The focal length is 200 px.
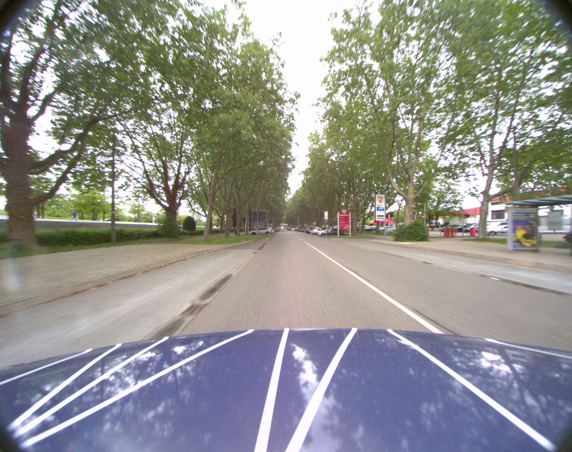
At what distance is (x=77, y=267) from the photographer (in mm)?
7347

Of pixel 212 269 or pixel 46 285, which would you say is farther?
pixel 212 269

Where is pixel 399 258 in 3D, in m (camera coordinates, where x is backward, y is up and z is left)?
(-10.65, -1.62, -5.97)

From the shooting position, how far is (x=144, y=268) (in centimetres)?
744

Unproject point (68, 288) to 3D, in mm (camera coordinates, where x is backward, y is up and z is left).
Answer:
(-5047, -1513, 5494)

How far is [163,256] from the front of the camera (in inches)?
406

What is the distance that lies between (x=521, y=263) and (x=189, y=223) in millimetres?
36735

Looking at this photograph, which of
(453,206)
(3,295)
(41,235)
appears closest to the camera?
(3,295)

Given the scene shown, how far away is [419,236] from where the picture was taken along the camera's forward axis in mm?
17430

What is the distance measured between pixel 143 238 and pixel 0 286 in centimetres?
1756

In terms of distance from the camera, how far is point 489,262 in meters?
9.08

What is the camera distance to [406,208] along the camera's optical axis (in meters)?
18.3

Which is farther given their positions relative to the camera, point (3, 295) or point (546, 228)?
point (546, 228)

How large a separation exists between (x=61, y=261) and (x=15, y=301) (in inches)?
241

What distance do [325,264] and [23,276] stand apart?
9878 millimetres

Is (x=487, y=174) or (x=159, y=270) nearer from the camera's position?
(x=159, y=270)

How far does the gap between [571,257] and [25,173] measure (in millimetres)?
25776

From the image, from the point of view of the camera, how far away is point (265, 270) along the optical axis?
784 centimetres

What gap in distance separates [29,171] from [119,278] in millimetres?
10922

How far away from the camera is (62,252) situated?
11.5 metres

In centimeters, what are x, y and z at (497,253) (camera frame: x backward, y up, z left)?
(-1028, -131, -1077)

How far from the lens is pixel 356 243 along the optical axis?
1968 centimetres

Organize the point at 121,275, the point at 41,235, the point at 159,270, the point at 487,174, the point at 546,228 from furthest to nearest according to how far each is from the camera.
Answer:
the point at 487,174 → the point at 41,235 → the point at 546,228 → the point at 159,270 → the point at 121,275
